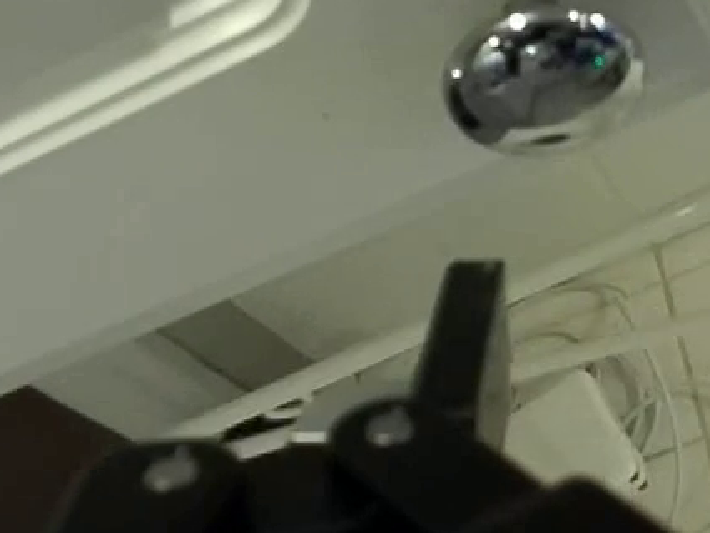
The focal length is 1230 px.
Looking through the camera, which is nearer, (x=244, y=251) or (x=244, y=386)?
(x=244, y=251)

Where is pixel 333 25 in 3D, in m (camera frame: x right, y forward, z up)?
(-0.003, 0.192, 0.037)

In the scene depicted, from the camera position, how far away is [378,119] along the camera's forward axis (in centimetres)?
20.9

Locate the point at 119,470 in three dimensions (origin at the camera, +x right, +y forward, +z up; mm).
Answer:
(-19, 115, -17)

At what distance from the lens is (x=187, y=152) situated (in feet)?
0.705

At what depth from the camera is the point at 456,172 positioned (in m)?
0.221

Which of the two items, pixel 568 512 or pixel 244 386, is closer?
pixel 568 512

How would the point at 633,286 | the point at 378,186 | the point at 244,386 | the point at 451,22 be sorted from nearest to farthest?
the point at 451,22 < the point at 378,186 < the point at 633,286 < the point at 244,386

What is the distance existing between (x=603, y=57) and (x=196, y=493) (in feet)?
0.328

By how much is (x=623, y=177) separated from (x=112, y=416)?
14.70 inches

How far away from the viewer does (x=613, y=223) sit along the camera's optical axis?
2.448ft

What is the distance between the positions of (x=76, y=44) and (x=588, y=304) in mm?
600

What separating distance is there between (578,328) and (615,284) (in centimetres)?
3.6

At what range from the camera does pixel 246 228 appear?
0.232 metres

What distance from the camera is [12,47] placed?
19.7cm

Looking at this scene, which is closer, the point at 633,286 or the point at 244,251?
the point at 244,251

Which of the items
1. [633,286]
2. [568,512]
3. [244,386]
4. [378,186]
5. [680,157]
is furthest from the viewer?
[244,386]

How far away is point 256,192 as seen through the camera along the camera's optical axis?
225 millimetres

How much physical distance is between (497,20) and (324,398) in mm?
678

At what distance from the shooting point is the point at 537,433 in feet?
2.338

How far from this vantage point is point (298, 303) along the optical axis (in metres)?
0.796

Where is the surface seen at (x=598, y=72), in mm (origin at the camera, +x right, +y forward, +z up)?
(37, 183, 29)
